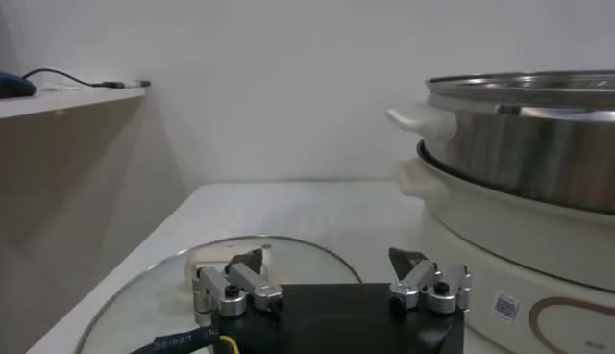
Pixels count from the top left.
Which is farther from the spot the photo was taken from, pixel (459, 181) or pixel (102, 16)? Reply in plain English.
Depth comparison of pixel (459, 181) and pixel (102, 16): the farther is pixel (102, 16).
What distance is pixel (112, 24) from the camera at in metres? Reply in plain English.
The distance between the camera and pixel (112, 24) comes out to 0.601 metres.
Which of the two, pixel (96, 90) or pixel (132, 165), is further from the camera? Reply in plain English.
Looking at pixel (96, 90) and pixel (132, 165), the one further back is pixel (132, 165).
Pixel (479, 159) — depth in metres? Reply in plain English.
The depth of pixel (479, 159) is 0.240 metres.
